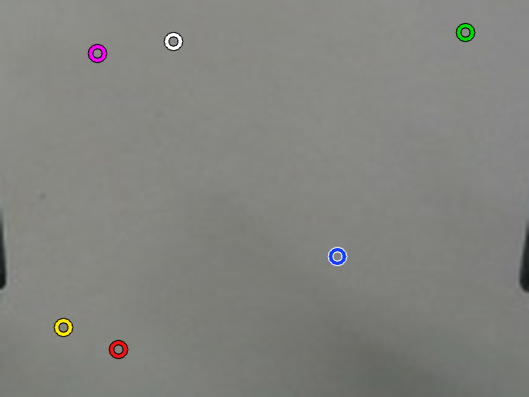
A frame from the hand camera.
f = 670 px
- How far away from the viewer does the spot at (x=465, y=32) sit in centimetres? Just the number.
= 16.9
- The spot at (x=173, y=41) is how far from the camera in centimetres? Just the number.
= 16.1
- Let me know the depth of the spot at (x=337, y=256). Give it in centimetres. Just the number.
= 14.0
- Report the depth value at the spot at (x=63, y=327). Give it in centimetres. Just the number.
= 12.9
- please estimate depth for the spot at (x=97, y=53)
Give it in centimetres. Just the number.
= 15.8
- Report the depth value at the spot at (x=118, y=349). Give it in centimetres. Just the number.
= 12.8
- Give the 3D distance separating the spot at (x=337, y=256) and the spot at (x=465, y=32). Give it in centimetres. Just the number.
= 7.1
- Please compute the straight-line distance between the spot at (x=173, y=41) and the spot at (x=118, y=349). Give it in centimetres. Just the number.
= 7.5
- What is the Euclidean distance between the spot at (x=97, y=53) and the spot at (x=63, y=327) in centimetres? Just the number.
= 6.7
